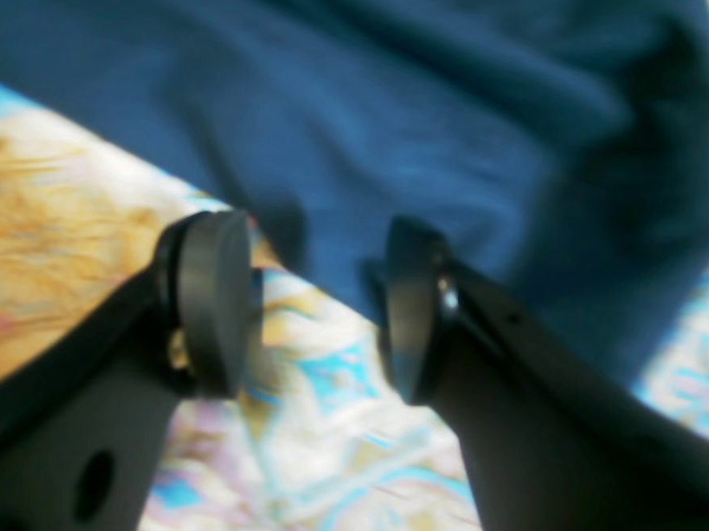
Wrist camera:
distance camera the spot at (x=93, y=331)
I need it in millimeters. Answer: 72 millimeters.
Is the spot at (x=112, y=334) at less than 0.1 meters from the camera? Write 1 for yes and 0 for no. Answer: 1
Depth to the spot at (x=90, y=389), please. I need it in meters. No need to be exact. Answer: 0.06 meters.
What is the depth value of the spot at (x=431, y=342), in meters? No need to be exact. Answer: 0.09 meters.
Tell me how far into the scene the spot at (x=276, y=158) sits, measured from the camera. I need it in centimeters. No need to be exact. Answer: 17 centimeters.
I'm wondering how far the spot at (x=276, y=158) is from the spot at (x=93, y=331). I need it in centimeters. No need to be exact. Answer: 11 centimeters.
